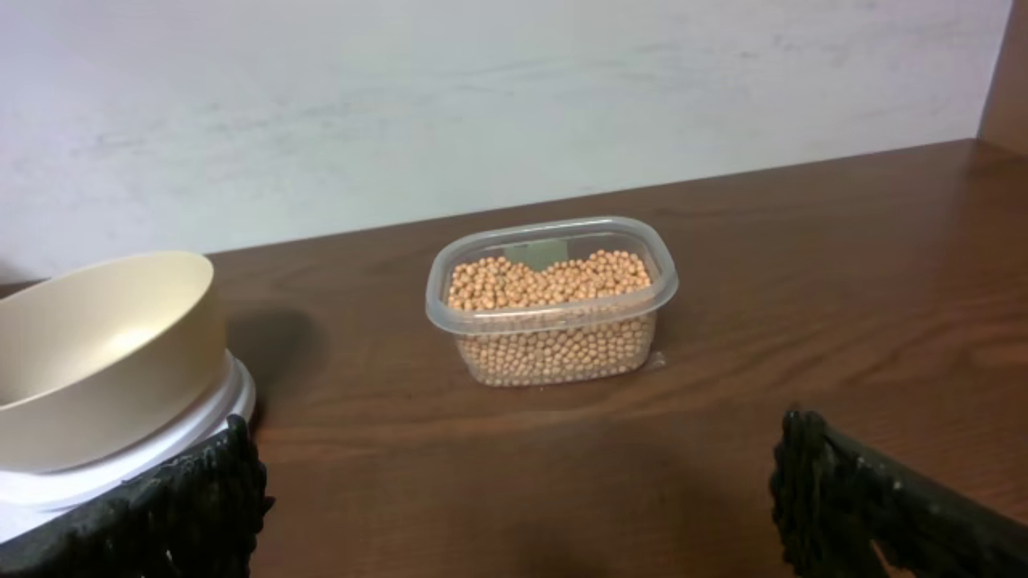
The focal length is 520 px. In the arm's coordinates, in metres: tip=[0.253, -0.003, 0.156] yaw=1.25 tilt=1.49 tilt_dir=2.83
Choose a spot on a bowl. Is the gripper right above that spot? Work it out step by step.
Bowl: at (113, 329)
Spot straight below the gripper: below the picture
Gap right in the picture ≈ -0.308 m
Gap up in the picture ≈ 0.246 m
Picture right, in the arm's axes = (cos(yaw), sin(yaw)) = (cos(1.25), sin(1.25)) = (0.315, 0.949)
Picture up, in the arm's axes = (-sin(yaw), cos(yaw)) = (-0.949, 0.315)
Move = gap right × picture right + gap up × picture up = -0.308 × (0.315, 0.949) + 0.246 × (-0.949, 0.315) = (-0.330, -0.215) m
Target = tip + move = (0.253, -0.003) + (-0.330, -0.215) = (-0.077, -0.218) m
Length of the move = √((-0.330)² + (-0.215)²) = 0.394 m
Lined up (within 0.02 m)? 0.394 ≥ 0.02, so no
